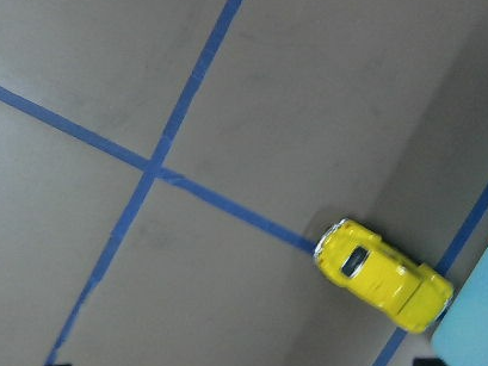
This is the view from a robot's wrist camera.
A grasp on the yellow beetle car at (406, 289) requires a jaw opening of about 4 centimeters.
